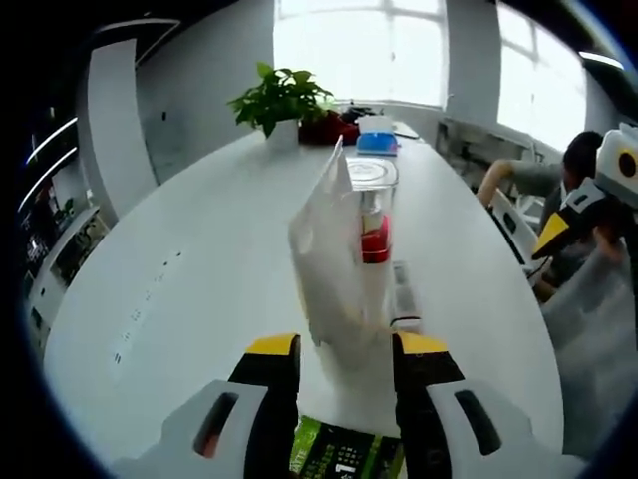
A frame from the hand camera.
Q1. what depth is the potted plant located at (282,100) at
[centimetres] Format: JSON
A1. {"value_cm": 56.8}

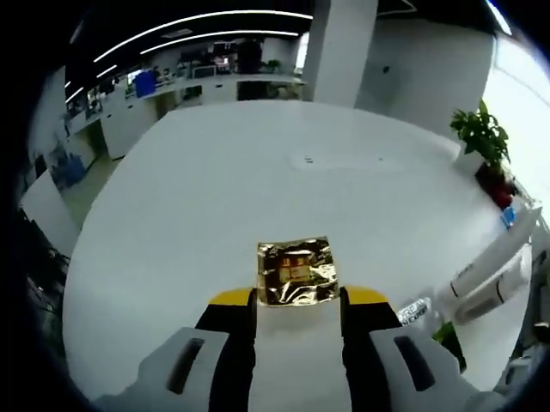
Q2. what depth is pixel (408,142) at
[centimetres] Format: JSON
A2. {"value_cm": 59.8}

